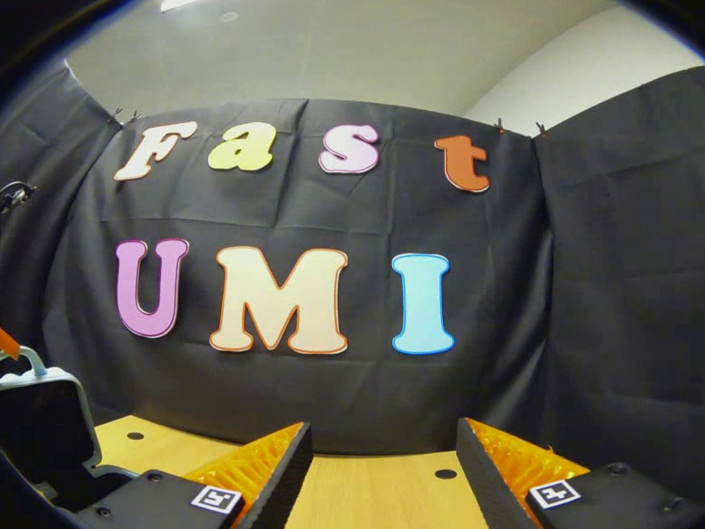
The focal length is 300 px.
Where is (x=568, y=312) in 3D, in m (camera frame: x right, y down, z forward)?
(0.703, 0.162, 0.751)

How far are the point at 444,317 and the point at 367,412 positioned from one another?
36.9 centimetres

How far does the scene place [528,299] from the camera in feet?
2.716

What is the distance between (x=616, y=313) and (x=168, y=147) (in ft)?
5.322

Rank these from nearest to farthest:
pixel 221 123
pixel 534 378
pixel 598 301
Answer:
pixel 598 301 < pixel 534 378 < pixel 221 123

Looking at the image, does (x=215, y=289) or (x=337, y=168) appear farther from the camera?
(x=337, y=168)

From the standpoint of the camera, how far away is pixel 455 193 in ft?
2.992

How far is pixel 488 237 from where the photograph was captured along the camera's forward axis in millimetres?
867

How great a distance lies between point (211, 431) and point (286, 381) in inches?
11.70

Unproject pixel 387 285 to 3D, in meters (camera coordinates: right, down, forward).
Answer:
(0.094, 0.065, 0.790)

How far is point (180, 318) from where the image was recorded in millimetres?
674

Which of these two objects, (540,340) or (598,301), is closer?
(598,301)

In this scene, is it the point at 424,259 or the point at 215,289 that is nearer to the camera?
the point at 215,289

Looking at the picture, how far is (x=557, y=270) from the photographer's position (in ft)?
2.753

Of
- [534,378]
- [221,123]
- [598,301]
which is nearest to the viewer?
[598,301]

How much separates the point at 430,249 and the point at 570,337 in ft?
1.857

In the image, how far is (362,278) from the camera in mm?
791

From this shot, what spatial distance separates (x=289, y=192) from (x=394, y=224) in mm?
333

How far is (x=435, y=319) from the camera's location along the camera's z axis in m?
0.767

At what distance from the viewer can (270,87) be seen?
79.51 inches

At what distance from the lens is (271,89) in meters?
2.040

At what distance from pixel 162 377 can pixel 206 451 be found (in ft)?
0.835

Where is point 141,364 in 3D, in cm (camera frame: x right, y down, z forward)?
(-59.8, 28.5, 60.4)
